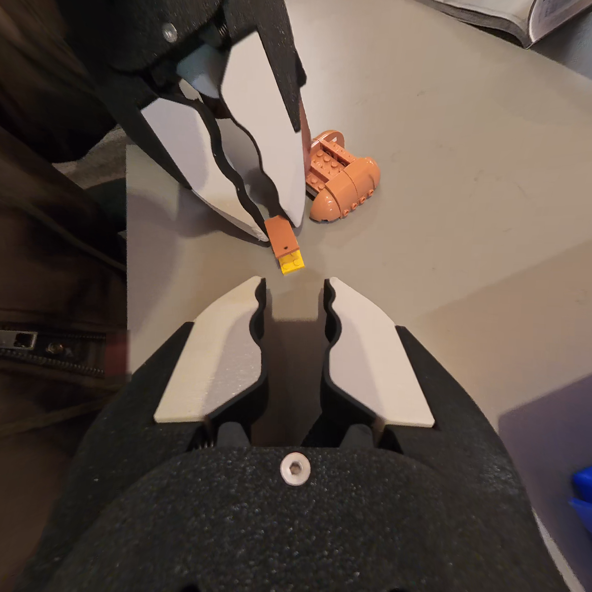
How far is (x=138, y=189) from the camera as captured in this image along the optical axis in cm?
23.0

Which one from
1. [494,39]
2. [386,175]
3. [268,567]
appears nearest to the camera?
[268,567]

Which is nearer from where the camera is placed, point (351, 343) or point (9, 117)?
point (351, 343)

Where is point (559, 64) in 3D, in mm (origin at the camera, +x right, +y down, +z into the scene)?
(210, -185, 198)

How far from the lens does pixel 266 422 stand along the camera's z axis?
0.478 ft

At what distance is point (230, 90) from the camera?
0.118 meters

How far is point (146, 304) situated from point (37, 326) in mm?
59

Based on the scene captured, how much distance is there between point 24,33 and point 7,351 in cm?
21.6

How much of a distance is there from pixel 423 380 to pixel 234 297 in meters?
0.077

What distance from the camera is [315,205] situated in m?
0.174

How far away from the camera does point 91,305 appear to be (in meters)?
0.189

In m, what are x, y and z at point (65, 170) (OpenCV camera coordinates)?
(-1.354, -0.735, 1.461)

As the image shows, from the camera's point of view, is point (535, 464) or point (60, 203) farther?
point (60, 203)

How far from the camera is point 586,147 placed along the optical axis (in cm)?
17.1

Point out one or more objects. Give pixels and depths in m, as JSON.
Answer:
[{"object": "open booklet", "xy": [544, 22], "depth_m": 0.201}, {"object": "grey table", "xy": [448, 224], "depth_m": 0.169}, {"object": "tan rounded lego assembly", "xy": [343, 182], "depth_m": 0.168}]

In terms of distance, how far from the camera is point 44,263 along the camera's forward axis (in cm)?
16.9

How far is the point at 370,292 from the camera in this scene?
6.37 inches

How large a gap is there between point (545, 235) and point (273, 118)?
0.178 m
